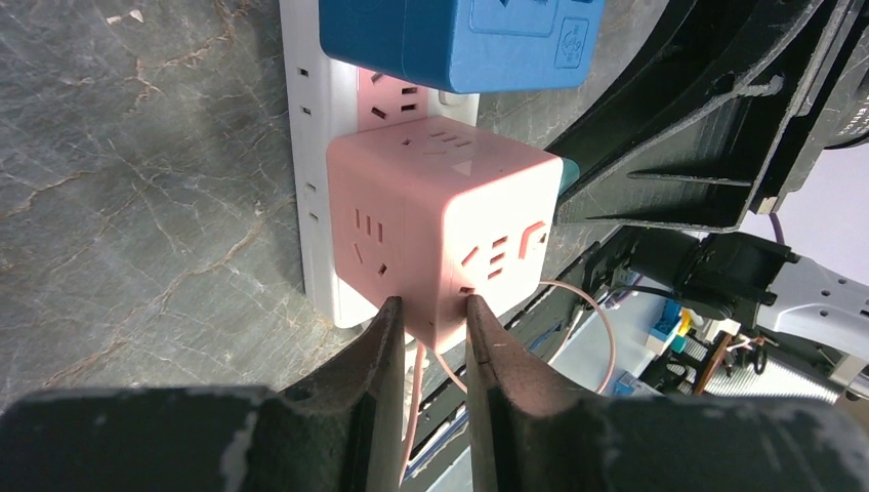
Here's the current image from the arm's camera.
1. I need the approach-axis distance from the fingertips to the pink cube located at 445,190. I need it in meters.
around 0.009 m
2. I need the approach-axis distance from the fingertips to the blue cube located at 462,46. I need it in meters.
around 0.018 m
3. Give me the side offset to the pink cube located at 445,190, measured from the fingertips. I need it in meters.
right 0.003 m
